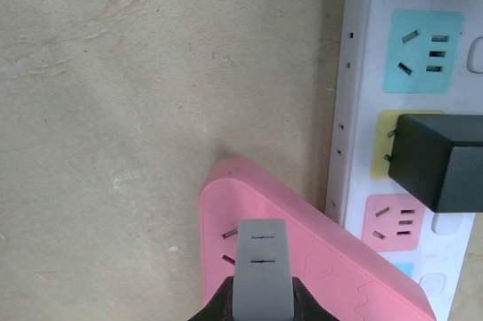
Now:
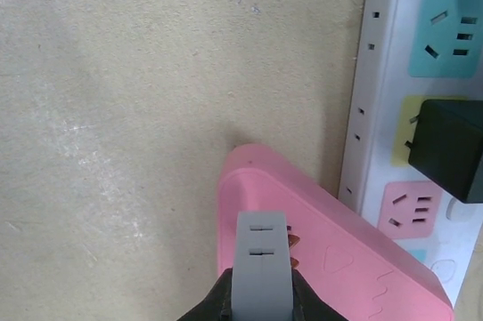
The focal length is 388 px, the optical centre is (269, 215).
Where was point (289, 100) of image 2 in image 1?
[272, 136]
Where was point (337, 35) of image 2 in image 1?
[309, 71]
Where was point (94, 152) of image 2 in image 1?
[103, 204]
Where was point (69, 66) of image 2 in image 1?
[71, 133]
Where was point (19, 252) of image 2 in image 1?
[48, 298]
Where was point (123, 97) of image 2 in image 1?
[121, 153]
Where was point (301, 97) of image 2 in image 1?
[284, 132]
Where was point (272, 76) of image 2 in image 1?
[253, 117]
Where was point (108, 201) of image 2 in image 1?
[120, 246]
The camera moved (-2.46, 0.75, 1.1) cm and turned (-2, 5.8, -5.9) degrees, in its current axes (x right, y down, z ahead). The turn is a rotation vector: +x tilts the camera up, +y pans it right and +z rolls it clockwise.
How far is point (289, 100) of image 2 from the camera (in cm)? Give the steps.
Match in image 1: (272, 136)
Lens distortion: small
Without the rotation = (272, 136) rotated by (2, -5.8, 5.9) degrees = (241, 120)
Shift in x = 241 − 289 = -48 px
Pixels from centre = 241 − 269 = -28 px
Depth = (focal length × move right − pixels from centre × move ahead) / shift = (388 × (-2.46) − (-28) × 1.1) / (-48) = (-954.48 − (-30.8)) / (-48) = -923.68 / (-48) = 19.2 cm
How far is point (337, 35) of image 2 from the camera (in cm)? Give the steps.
Match in image 1: (309, 71)
Lens distortion: small
Without the rotation = (309, 71) rotated by (2, -5.8, 5.9) degrees = (285, 59)
Shift in x = 285 − 337 = -52 px
Pixels from centre = 285 − 269 = 16 px
Depth = (focal length × move right − pixels from centre × move ahead) / shift = (388 × (-2.46) − 16 × 1.1) / (-52) = (-954.48 − 17.6) / (-52) = -972.08 / (-52) = 18.7 cm
